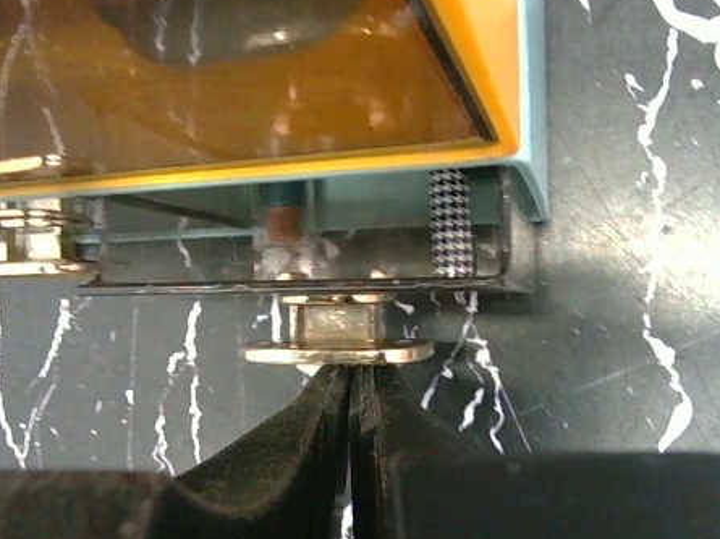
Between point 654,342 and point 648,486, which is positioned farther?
point 654,342

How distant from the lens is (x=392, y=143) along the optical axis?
3.54 inches

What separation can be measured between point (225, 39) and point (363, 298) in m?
0.08

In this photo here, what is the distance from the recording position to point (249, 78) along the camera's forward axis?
0.244 feet

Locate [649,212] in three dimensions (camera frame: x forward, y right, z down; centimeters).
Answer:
(15.3, 7.1, -1.4)

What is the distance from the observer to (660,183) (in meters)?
0.15

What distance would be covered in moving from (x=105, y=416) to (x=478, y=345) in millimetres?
121

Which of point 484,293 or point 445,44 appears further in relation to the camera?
point 484,293

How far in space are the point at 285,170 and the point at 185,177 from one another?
0.02 meters

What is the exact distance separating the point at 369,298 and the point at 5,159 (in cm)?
7.4

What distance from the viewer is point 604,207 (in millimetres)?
157

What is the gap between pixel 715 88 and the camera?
5.90 inches

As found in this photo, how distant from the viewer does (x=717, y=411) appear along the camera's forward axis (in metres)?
0.14

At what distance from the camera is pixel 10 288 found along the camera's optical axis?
219 millimetres

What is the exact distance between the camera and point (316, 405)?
0.348ft

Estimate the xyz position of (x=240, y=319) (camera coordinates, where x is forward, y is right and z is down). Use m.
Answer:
(0.189, -0.035, 0.015)

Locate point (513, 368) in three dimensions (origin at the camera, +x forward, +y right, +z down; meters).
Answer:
(0.162, 0.040, 0.026)

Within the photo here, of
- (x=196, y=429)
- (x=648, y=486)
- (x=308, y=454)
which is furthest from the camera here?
(x=196, y=429)

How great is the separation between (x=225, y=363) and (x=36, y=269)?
6.0 centimetres

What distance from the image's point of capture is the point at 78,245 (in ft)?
0.49

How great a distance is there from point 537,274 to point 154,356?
118 mm

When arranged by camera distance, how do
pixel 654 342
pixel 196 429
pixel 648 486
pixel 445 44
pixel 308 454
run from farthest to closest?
pixel 196 429
pixel 654 342
pixel 308 454
pixel 445 44
pixel 648 486

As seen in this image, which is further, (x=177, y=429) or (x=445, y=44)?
(x=177, y=429)
